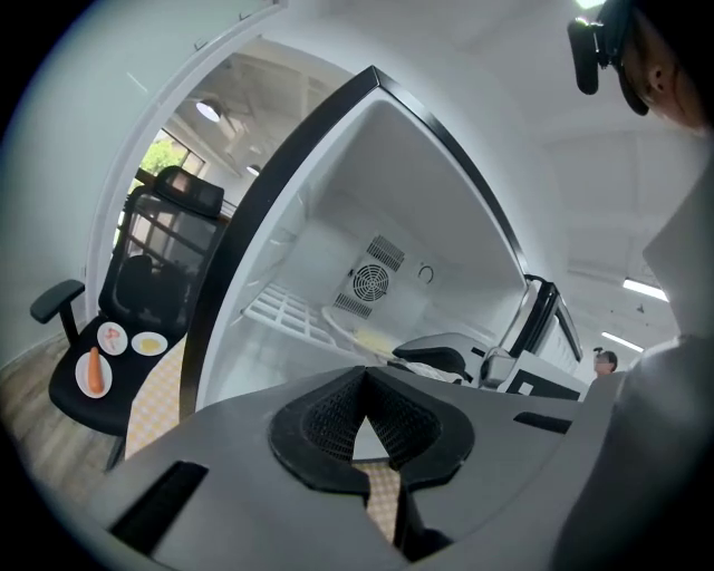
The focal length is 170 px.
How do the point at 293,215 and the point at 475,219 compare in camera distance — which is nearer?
the point at 293,215

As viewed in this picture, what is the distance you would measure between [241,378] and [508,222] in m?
0.47

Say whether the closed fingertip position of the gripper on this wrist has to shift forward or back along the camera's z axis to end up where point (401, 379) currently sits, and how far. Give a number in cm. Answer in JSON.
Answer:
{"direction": "back", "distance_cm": 2.1}

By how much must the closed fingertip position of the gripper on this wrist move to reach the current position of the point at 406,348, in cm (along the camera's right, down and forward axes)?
(4.9, 2.7, 8.9)

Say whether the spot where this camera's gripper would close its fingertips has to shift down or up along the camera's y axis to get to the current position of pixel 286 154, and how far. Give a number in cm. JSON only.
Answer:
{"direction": "up", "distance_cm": 14.1}

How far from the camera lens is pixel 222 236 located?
0.09m

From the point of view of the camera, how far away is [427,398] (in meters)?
0.06

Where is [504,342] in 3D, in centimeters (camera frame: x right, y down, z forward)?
(25.3, 10.4, 23.5)

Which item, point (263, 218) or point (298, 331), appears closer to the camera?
point (263, 218)

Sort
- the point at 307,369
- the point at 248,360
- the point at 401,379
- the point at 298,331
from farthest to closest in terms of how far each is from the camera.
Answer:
the point at 307,369 > the point at 248,360 > the point at 298,331 > the point at 401,379

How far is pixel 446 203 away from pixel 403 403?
0.22 meters

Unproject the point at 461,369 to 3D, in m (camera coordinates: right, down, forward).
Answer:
(0.110, 0.094, 0.158)

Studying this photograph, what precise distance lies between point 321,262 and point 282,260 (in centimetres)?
7.3

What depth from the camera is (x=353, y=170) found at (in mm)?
220

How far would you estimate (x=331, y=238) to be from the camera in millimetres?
313

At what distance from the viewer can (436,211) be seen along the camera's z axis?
21.5cm

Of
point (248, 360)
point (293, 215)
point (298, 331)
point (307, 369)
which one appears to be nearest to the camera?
point (293, 215)

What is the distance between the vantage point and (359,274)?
0.34 metres

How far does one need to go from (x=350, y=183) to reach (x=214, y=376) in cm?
32.9

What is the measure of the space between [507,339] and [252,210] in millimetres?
386

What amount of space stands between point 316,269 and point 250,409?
0.916 feet

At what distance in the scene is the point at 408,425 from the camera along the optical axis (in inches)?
2.58

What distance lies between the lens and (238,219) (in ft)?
0.31

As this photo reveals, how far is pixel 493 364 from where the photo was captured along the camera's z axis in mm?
140

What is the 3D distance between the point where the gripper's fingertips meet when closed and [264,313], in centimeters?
12.1

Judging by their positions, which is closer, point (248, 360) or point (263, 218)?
point (263, 218)

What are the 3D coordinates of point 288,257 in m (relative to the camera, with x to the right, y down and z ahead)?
(-0.132, -0.049, 0.292)
